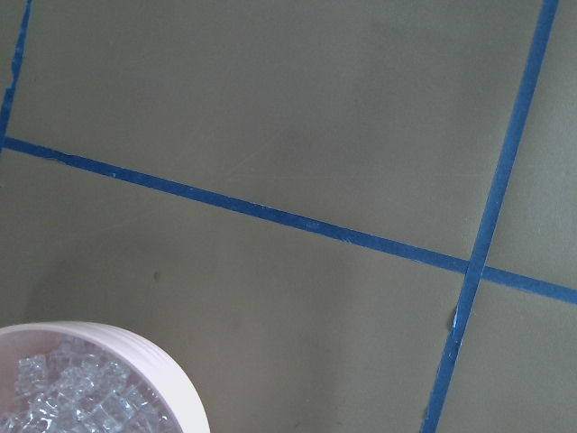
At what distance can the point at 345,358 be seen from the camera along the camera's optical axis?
0.313m

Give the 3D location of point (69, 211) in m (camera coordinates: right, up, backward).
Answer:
(-0.184, 0.003, -0.348)

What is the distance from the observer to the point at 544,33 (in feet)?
0.955

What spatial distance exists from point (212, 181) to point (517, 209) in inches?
8.88

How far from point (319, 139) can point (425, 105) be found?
8.1cm

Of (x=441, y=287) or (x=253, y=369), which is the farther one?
(x=253, y=369)

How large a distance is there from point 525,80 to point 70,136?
35.4 centimetres

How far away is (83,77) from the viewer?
34.5cm

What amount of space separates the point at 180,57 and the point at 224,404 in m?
0.277

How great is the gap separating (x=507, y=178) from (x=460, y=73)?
8.2 cm

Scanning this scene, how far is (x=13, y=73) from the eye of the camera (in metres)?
0.355

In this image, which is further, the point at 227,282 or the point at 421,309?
the point at 227,282

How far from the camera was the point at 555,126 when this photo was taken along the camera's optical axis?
0.953 feet

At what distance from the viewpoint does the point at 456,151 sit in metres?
0.300

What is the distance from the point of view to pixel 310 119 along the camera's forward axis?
316mm

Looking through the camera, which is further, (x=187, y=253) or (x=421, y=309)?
(x=187, y=253)

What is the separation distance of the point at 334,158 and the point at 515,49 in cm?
14.8

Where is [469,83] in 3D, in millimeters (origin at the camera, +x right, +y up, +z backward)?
(129, 94, -299)

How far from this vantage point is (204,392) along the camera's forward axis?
13.01 inches

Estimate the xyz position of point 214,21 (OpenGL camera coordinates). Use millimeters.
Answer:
(-59, 153, -328)

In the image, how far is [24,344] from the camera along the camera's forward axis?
0.293 metres
